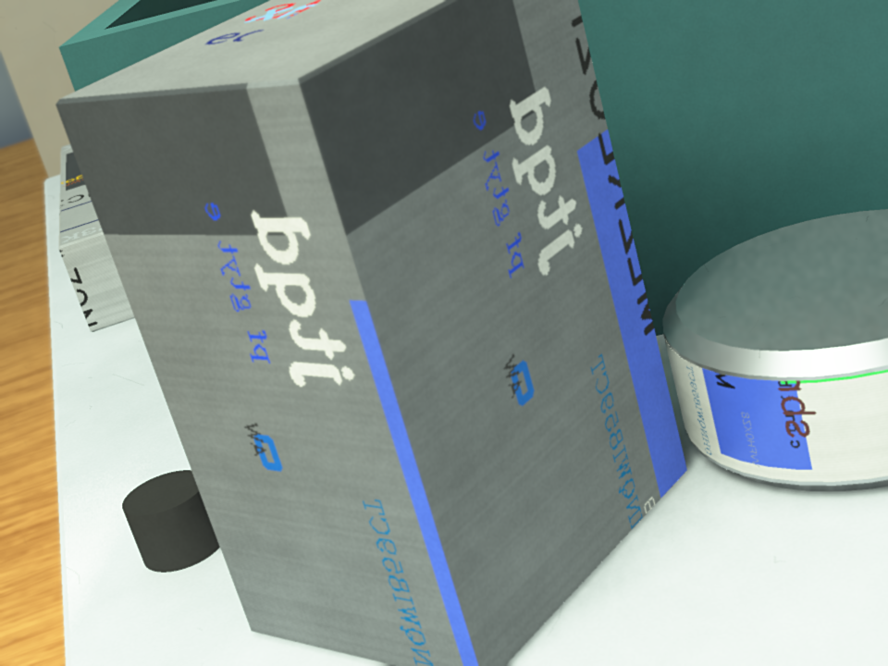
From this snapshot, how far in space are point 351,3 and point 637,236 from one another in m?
0.14

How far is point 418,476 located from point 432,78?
0.244 feet

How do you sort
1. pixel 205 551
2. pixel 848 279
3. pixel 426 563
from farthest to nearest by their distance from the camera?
1. pixel 205 551
2. pixel 848 279
3. pixel 426 563

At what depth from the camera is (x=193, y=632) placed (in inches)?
14.18

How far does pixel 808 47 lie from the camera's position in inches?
15.96

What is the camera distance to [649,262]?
433mm

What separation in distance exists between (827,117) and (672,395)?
0.279 feet

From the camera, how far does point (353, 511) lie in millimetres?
308

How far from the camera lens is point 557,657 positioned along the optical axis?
0.31 metres

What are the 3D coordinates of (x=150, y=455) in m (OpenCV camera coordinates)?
(-0.087, 0.036, 0.459)

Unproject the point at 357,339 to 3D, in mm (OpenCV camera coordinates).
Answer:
(-16, 1, 284)

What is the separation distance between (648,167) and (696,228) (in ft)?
0.07

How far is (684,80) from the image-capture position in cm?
41.1

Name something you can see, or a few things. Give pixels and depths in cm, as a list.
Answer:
- cap (170,522): 38.4 cm

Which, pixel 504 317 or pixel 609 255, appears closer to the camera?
pixel 504 317

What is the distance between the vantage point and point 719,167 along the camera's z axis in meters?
0.42

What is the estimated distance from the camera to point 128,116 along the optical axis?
293 millimetres

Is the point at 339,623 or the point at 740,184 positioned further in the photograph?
the point at 740,184
